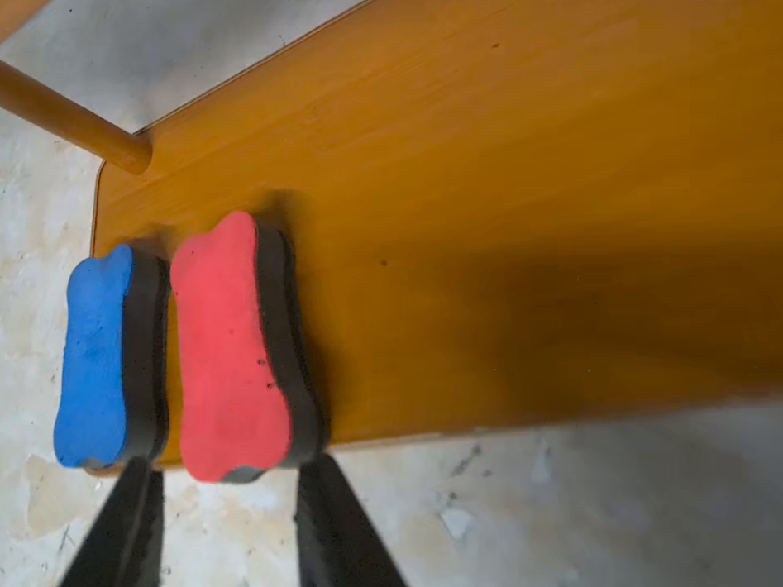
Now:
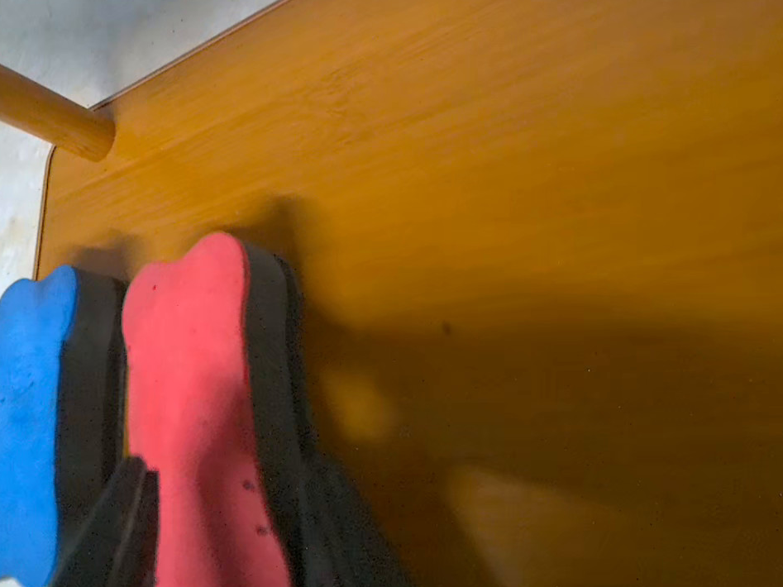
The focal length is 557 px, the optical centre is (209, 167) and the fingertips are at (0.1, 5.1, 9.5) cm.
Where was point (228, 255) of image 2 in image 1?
[245, 225]
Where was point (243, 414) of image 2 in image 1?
[256, 322]
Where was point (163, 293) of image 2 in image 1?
[199, 254]
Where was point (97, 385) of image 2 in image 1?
[147, 330]
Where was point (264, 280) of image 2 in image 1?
[269, 241]
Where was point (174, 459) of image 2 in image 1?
[209, 356]
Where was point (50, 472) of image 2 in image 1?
[118, 382]
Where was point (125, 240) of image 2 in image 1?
[162, 229]
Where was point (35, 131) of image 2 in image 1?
[94, 149]
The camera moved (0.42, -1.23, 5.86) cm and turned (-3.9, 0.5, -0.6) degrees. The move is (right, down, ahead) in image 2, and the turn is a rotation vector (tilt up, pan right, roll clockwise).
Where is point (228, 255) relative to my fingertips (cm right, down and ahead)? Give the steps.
Match in image 1: (245, 225)
Lens distortion: small
Corrected for the turn = (245, 225) rotated by (3.9, -0.5, 0.6) degrees = (240, 187)
Shift in y = 187 - 255 = -68 px
Pixels from centre = 187 - 167 = 20 px
Depth = (focal length * move down - pixels from centre * move ahead) / shift = (557 * (-1.23) - 20 * 5.86) / (-68) = (-685.11 - 117.2) / (-68) = -802.31 / (-68) = 11.8 cm
Right of the camera = (x - centre x) * depth / focal length = (228 - 209) * 11.8 / 557 = 0.4 cm
Down from the camera = (y - centre y) * depth / focal length = (255 - 167) * 11.8 / 557 = 1.9 cm
Offset = (right, down, depth) - fingertips = (0.4, 1.9, 11.8) - (0.1, 5.1, 9.5) = (0.3, -3.2, 2.3) cm
Between the fingers? no
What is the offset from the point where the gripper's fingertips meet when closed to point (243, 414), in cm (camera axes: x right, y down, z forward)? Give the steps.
Match in image 1: (256, 322)
Lens distortion: small
Corrected for the turn = (256, 322) rotated by (3.9, -0.5, 0.6) degrees = (249, 282)
Shift in y = 282 - 414 = -132 px
Pixels from centre = 282 - 167 = 115 px
Depth = (focal length * move down - pixels from centre * move ahead) / shift = (557 * (-1.23) - 115 * 5.86) / (-132) = (-685.11 - 673.9) / (-132) = -1359.01 / (-132) = 10.3 cm
Right of the camera ~ 0.6 cm
Down from the camera ~ 4.3 cm
Offset = (right, down, depth) - fingertips = (0.6, 4.3, 10.3) - (0.1, 5.1, 9.5) = (0.5, -0.8, 0.8) cm
Between the fingers? maybe
